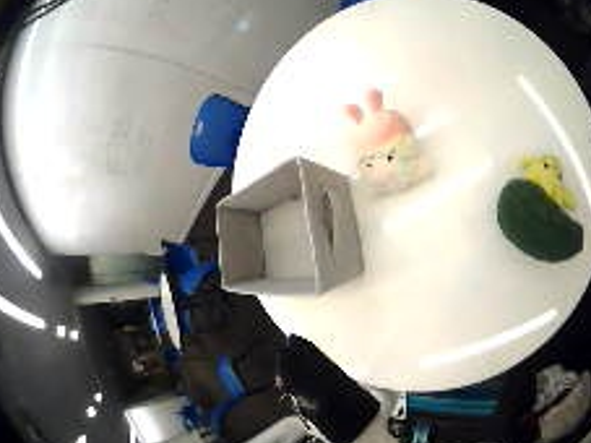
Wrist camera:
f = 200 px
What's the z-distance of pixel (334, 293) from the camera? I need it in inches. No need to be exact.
17 in
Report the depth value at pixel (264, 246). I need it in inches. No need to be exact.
24 in
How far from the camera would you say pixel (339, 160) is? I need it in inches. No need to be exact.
17 in
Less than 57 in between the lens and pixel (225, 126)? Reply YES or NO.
YES
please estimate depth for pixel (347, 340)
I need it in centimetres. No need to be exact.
40 cm
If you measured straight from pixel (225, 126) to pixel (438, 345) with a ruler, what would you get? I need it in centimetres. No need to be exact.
127 cm
